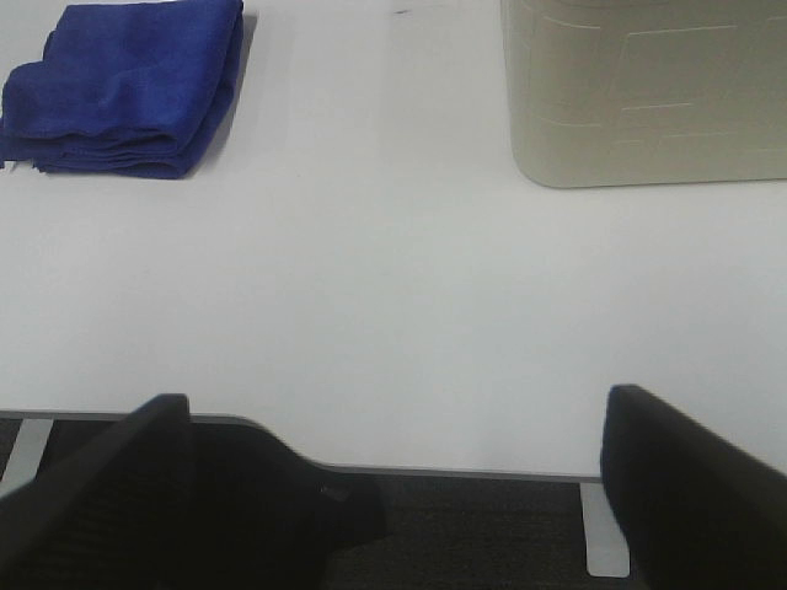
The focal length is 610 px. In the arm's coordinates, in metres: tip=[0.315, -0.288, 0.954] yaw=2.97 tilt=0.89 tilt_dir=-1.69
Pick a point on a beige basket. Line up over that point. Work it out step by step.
Beige basket: at (640, 111)
Going straight down, the gripper lands at: (409, 552)
Offset right in the picture: about 0.119 m
Offset up in the picture: about 0.191 m
Picture right, in the arm's axes = (cos(yaw), sin(yaw)) = (cos(2.97), sin(2.97)) = (-0.985, 0.171)
Picture up, in the arm's axes = (-sin(yaw), cos(yaw)) = (-0.171, -0.985)
Move = offset right * picture right + offset up * picture up = 0.119 * (-0.985, 0.171) + 0.191 * (-0.171, -0.985) = (-0.150, -0.168) m
Goal = tip + move = (0.315, -0.288) + (-0.150, -0.168) = (0.165, -0.456) m
Distance to move = sqrt((-0.150)^2 + (-0.168)^2) = 0.225 m
Lined up already (within 0.02 m)? 0.225 >= 0.02, so no
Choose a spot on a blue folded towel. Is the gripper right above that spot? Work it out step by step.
Blue folded towel: at (124, 85)
Going straight down, the gripper lands at: (409, 552)
Offset right in the picture: about -0.189 m
Offset up in the picture: about 0.294 m
Picture right, in the arm's axes = (cos(yaw), sin(yaw)) = (cos(2.97), sin(2.97)) = (-0.985, 0.171)
Picture up, in the arm's axes = (-sin(yaw), cos(yaw)) = (-0.171, -0.985)
Move = offset right * picture right + offset up * picture up = -0.189 * (-0.985, 0.171) + 0.294 * (-0.171, -0.985) = (0.136, -0.322) m
Goal = tip + move = (0.315, -0.288) + (0.136, -0.322) = (0.451, -0.610) m
Distance to move = sqrt(0.136^2 + (-0.322)^2) = 0.350 m
Lined up (within 0.02 m)? 0.350 >= 0.02, so no
